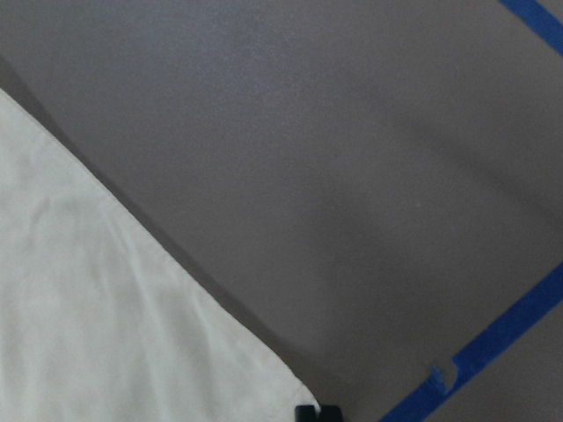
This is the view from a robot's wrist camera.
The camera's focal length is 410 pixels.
<question>Compared to the spot at column 405, row 147, how much farther from the lens is the spot at column 127, row 19?
[1] 2.8 centimetres
[2] 1.4 centimetres</question>
<answer>[1]</answer>
<question>What's the camera depth reading for the spot at column 260, row 252?
[1] 5.3 centimetres
[2] 17.4 centimetres
[3] 9.6 centimetres
[4] 31.3 centimetres</question>
<answer>[2]</answer>
<question>I need to know if the spot at column 99, row 358 is closer than 30 centimetres to the camera.
[1] Yes
[2] No</question>
<answer>[1]</answer>
<question>Say the depth of the spot at column 127, row 193.
[1] 11.0 centimetres
[2] 31.6 centimetres
[3] 18.7 centimetres
[4] 53.4 centimetres</question>
<answer>[3]</answer>
<question>Tell me how far it is between the spot at column 127, row 193 and the spot at column 199, row 40.
[1] 7.9 centimetres
[2] 12.6 centimetres</question>
<answer>[1]</answer>
<question>Along the viewing direction, how far away is the spot at column 234, row 408?
[1] 35.2 centimetres
[2] 7.8 centimetres
[3] 16.6 centimetres</question>
<answer>[3]</answer>
<question>Tell me how far into the scene the spot at column 199, row 40 sits, measured from the camera.
[1] 30.3 centimetres
[2] 48.4 centimetres
[3] 19.0 centimetres
[4] 77.2 centimetres</question>
<answer>[3]</answer>
<question>dist the spot at column 260, row 252 to the spot at column 127, row 19?
[1] 72.7 centimetres
[2] 13.1 centimetres
[3] 41.1 centimetres
[4] 23.2 centimetres</question>
<answer>[2]</answer>
